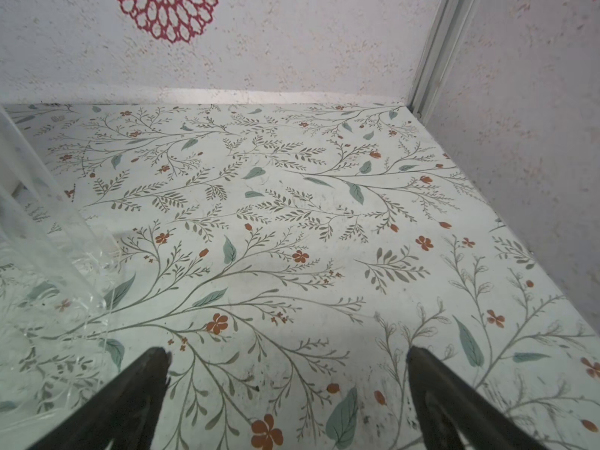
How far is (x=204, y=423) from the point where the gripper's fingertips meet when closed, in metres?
0.105

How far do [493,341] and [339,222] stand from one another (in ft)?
0.505

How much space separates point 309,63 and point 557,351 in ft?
1.605

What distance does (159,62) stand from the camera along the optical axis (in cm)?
43.8

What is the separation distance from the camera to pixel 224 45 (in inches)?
17.02

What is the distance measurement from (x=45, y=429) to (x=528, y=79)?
54.7 cm

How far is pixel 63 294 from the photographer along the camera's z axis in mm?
201

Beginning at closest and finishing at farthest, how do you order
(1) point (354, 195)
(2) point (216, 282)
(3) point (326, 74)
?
(2) point (216, 282) → (1) point (354, 195) → (3) point (326, 74)

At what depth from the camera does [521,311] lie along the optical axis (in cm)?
21.9

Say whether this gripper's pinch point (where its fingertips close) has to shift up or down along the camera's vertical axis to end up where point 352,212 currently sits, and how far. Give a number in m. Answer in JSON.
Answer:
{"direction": "up", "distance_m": 0.062}

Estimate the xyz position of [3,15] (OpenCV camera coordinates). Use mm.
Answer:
(-469, -310, 368)

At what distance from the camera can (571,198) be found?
281 millimetres

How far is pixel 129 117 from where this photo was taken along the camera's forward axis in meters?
0.397

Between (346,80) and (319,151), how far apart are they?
8.71 inches

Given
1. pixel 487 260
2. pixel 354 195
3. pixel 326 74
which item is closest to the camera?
pixel 487 260

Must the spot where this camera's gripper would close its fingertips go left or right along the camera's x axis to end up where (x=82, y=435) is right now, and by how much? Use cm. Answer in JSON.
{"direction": "left", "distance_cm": 4.5}

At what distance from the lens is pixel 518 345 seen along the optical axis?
0.201 metres

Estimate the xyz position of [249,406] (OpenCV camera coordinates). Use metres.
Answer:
(-0.033, 0.109, 0.163)

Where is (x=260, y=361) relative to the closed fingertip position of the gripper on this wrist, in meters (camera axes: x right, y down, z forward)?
(-0.023, 0.043, 0.085)

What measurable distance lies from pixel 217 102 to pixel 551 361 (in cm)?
55.7

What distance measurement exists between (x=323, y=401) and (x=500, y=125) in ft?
1.317

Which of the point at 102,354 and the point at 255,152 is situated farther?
the point at 255,152

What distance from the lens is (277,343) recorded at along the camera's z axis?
0.620ft

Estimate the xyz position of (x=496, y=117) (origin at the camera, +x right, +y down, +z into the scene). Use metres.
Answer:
(0.275, -0.142, 0.364)

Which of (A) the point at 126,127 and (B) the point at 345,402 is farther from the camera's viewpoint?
(A) the point at 126,127

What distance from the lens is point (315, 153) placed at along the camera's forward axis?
1.175ft

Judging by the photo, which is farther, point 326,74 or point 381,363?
point 326,74
